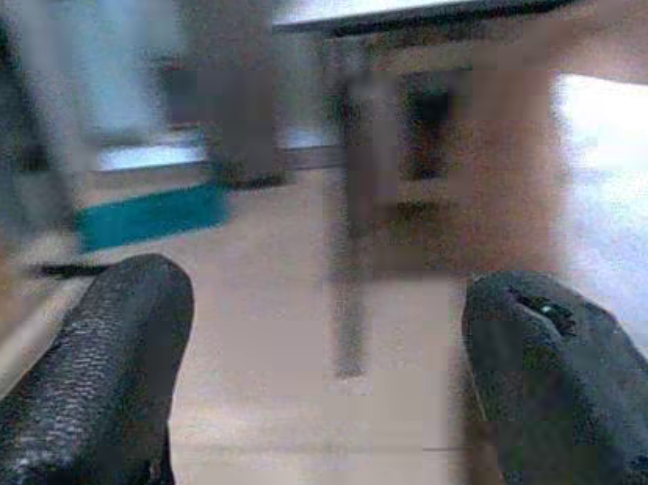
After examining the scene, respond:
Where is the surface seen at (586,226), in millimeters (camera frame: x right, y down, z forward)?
(239, -15, 606)

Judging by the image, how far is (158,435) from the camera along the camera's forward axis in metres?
0.08

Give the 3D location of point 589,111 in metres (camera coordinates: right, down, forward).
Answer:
(0.273, -0.135, 0.684)

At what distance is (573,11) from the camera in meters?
0.82

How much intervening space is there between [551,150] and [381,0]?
18.57 inches

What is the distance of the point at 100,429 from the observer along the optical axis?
0.205 feet

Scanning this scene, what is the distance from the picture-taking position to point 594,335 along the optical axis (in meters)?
0.08

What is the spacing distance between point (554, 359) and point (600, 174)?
634 millimetres

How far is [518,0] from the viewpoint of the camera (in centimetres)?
91.1

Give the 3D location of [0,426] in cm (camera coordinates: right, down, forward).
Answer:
(-3.1, 1.8, 6.0)

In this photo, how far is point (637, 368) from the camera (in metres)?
0.07

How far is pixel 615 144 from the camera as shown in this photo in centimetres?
68.7

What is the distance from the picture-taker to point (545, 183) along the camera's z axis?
1.981ft

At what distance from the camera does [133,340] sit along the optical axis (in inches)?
2.89
